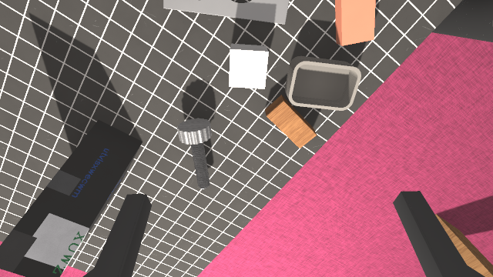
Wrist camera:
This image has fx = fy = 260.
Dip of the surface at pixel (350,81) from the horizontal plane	89°
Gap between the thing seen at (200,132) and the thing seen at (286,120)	3in
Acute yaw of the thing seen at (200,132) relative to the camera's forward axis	1°
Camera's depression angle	62°
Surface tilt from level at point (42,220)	59°
